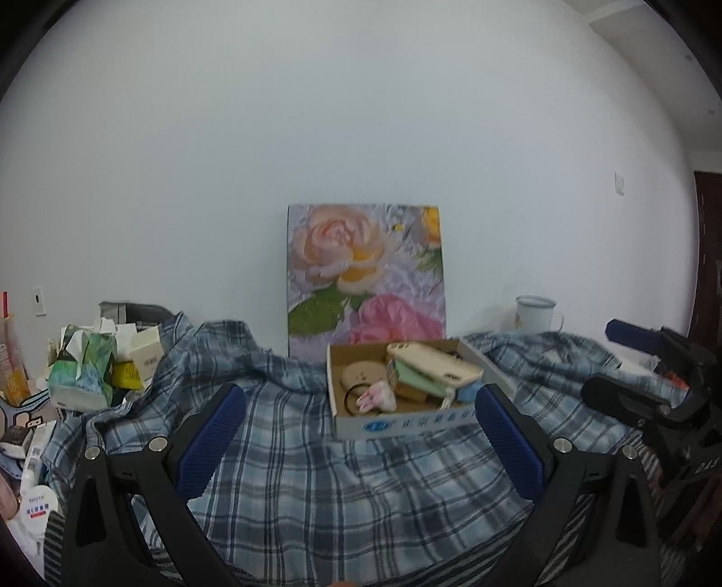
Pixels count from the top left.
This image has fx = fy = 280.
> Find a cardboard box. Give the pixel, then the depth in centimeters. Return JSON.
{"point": [406, 422], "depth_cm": 29.0}
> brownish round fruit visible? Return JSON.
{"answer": false}
